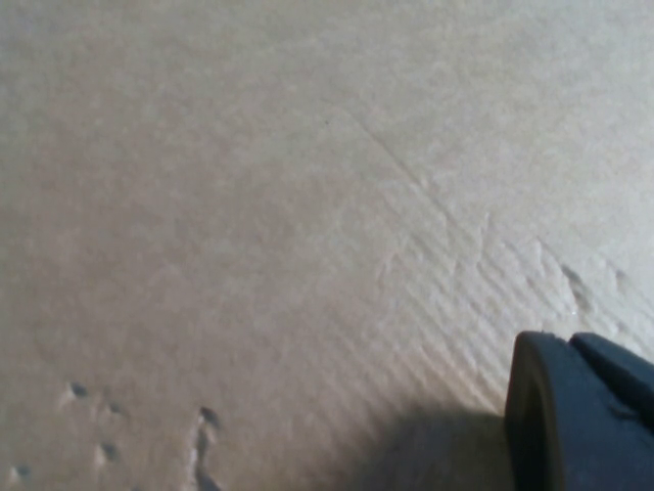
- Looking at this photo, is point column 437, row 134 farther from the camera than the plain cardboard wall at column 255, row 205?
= yes
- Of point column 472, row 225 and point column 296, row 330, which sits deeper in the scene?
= point column 472, row 225
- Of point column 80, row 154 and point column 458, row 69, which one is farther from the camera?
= point column 458, row 69
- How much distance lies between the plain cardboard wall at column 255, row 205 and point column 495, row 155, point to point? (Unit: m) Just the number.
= 0.062
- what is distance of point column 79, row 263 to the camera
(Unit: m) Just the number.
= 0.116
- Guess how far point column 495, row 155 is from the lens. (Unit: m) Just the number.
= 0.152
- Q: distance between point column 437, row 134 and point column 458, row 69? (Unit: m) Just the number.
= 0.026
